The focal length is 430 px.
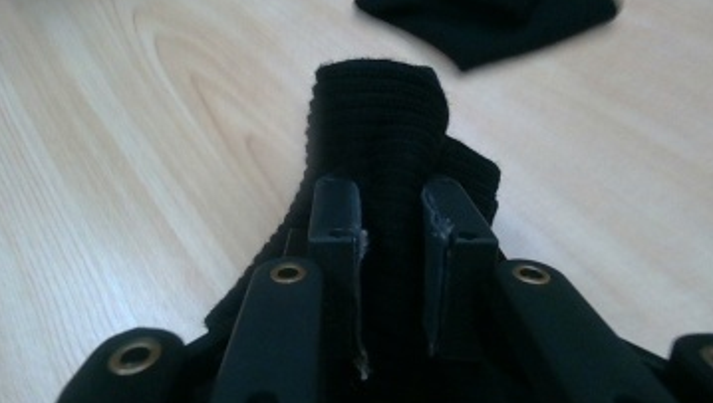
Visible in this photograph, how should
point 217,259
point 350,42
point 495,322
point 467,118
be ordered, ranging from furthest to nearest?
1. point 350,42
2. point 467,118
3. point 217,259
4. point 495,322

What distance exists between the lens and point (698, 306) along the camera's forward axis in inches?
5.71

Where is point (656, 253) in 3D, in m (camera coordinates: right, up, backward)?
(0.105, -0.018, -0.154)

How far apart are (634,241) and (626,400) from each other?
0.130 meters

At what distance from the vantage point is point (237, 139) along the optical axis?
0.181 m

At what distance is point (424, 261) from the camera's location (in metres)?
0.089

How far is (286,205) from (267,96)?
0.190 ft

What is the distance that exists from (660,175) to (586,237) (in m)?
0.043

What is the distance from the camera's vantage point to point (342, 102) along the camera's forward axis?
10.2 cm

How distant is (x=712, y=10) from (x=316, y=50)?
19.5 cm

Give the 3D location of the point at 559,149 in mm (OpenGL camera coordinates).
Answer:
(82, 21, -176)

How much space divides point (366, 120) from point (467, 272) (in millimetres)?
44

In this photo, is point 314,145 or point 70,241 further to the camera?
point 70,241

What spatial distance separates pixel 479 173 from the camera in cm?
11.0

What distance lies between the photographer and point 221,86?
0.645 feet

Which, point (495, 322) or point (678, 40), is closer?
point (495, 322)

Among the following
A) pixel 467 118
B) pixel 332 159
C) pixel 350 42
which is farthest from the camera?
pixel 350 42

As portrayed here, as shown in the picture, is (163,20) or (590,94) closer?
(590,94)

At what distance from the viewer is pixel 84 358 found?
5.47 inches

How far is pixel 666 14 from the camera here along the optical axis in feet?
0.701

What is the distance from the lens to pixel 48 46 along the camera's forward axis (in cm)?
21.4

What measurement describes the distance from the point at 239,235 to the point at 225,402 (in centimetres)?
11.7

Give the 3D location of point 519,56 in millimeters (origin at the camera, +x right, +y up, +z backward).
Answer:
(76, 68, -202)
